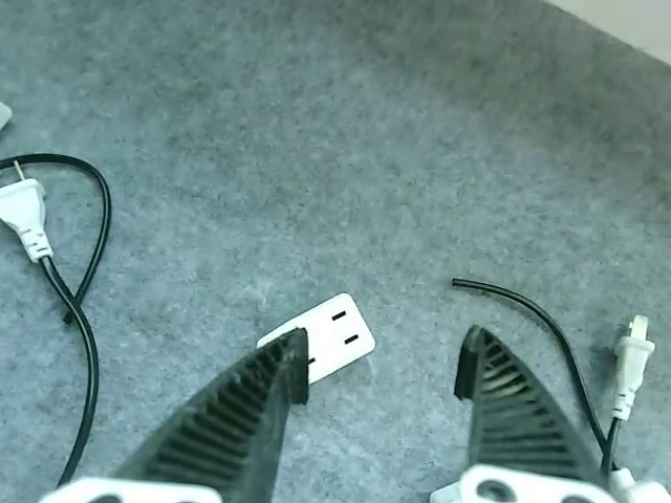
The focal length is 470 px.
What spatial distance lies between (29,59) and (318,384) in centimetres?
24.3

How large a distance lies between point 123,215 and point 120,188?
16mm

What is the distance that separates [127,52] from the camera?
27.6 centimetres

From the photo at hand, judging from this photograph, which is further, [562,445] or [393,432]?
[393,432]

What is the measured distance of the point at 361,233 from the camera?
0.258 meters

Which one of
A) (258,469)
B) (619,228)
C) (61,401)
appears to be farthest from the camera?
(619,228)

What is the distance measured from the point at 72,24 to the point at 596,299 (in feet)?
1.111

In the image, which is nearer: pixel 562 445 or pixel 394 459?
pixel 562 445

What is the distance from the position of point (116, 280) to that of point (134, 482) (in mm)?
182

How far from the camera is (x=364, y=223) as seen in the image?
26.0 centimetres

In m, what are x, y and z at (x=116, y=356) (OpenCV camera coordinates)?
(-0.111, 0.050, 0.226)

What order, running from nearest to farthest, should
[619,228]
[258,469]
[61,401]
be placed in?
1. [258,469]
2. [61,401]
3. [619,228]

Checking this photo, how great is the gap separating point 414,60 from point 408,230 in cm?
11.3

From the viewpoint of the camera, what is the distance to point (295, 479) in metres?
0.218

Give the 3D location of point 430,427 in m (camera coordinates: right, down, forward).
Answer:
(0.040, 0.085, 0.232)

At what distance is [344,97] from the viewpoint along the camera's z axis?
11.12 inches

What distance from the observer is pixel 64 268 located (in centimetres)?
23.5

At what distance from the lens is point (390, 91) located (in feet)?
0.942

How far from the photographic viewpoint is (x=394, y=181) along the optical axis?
0.269 m

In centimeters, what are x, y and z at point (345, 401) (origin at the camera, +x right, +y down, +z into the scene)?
(-0.2, 7.2, 23.0)

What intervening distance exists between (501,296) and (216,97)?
196mm

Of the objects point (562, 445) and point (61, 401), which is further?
point (61, 401)

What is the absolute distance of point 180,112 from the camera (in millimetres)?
268
